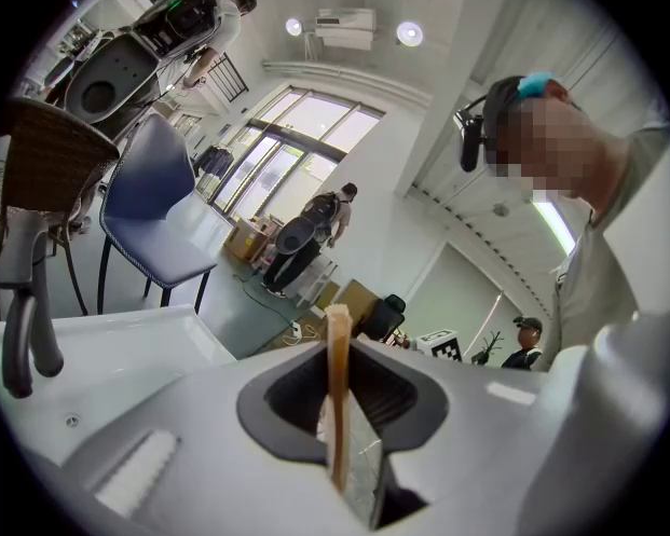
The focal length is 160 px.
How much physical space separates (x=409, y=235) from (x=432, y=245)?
43.3 cm

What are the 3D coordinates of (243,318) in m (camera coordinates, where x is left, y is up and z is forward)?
(0.728, -0.408, 1.173)

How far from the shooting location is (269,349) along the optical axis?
1.14m

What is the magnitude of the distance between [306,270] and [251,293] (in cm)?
77.7

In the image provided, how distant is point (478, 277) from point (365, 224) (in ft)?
7.75

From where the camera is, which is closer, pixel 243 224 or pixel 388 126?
pixel 243 224

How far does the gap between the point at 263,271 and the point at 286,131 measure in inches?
137.83

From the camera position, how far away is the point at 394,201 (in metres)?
2.58

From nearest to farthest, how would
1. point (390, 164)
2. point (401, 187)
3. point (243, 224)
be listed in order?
point (243, 224) → point (401, 187) → point (390, 164)

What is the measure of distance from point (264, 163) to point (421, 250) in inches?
149.33

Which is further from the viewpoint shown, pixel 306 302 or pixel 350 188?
pixel 306 302

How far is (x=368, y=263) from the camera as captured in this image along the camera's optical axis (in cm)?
260.8

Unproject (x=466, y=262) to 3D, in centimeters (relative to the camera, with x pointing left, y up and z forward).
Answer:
(-238.7, 8.5, 249.6)

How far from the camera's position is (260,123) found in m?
3.27

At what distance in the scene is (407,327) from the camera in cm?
258.0

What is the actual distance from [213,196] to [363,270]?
3858mm

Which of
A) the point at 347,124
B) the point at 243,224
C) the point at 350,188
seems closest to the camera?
the point at 350,188

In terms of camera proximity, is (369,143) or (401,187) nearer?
(401,187)

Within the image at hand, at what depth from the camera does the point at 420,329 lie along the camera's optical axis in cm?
256.3

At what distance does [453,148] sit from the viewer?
1.35 meters

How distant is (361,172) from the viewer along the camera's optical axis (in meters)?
2.65

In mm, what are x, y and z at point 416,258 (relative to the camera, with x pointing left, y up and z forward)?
(-1357, 156, 2533)

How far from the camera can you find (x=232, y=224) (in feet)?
10.42
